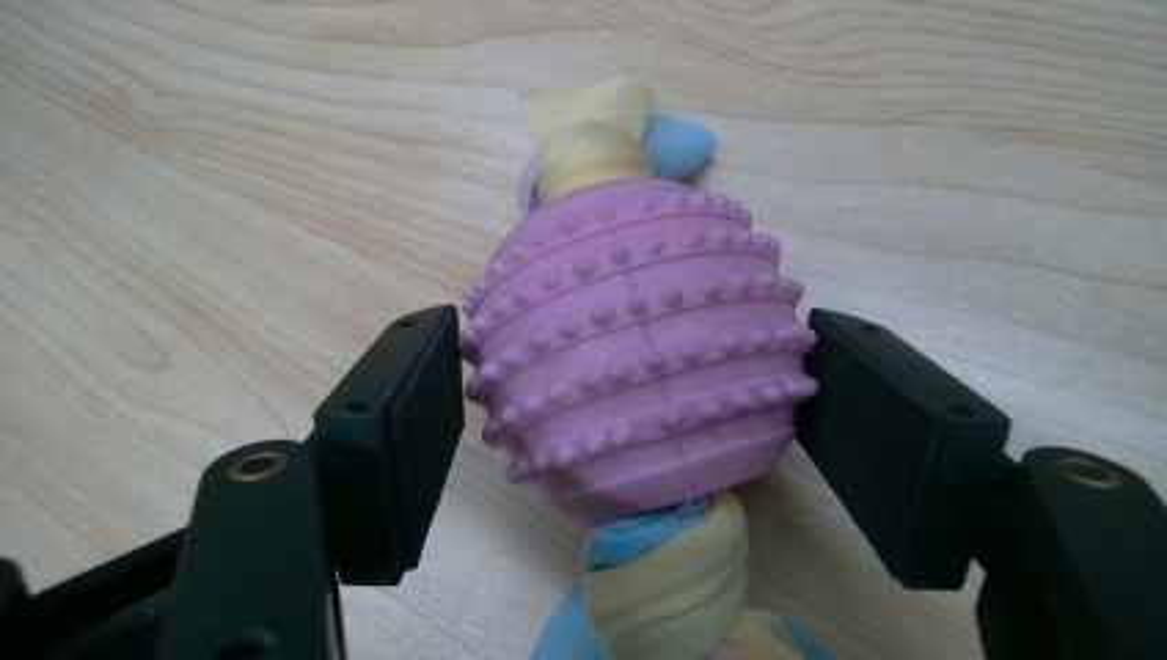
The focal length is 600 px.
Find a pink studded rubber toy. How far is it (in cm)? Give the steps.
Pixel: (637, 342)
Edges: (597, 184), (673, 502)
Span in the image = sqrt((673 - 597)^2 + (502 - 184)^2) = 327 px
True span ≈ 4.5 cm
Depth = focal length * true span / span in the image = 600 * 4.5 / 327 = 8.3 cm
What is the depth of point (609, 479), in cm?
7.7
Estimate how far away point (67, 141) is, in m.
0.182
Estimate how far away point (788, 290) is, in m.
0.085
